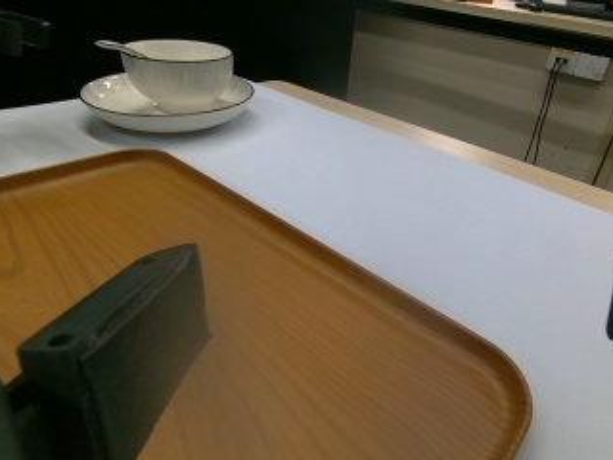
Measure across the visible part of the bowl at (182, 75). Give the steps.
Actual size ~ 10.0 cm
Edges: (129, 75), (230, 75)
Size in the image = 230 - 129 = 101 px
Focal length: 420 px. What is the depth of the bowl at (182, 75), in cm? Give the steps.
Depth = focal length * actual size / size in the image = 420 * 10.0 / 101 = 41.6 cm
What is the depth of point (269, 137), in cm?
45.6
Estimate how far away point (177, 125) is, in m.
0.414
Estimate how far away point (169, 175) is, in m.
0.357
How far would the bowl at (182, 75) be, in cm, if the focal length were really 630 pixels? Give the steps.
Depth = focal length * actual size / size in the image = 630 * 10.0 / 101 = 62.4 cm
